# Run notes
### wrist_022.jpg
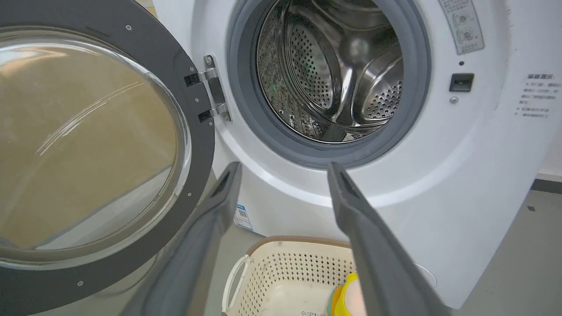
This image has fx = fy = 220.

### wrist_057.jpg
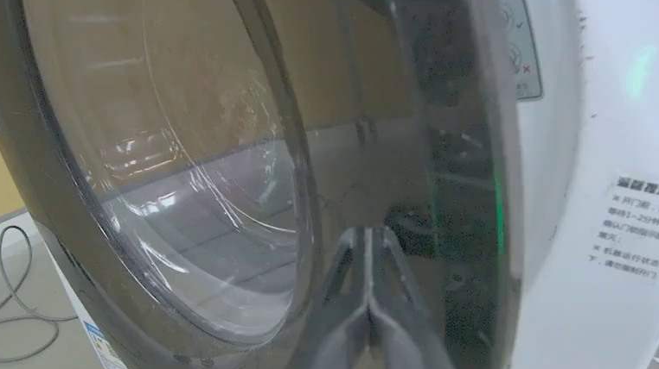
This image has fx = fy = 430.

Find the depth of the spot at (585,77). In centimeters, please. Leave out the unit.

17.0

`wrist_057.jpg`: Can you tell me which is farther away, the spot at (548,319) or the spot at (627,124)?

spot at (548,319)

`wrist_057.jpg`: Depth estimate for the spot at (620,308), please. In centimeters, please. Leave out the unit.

19.8

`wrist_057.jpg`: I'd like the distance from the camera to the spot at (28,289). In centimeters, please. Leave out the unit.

88.4

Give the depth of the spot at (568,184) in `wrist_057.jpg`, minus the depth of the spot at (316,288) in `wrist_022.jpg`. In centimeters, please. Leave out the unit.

-33.7

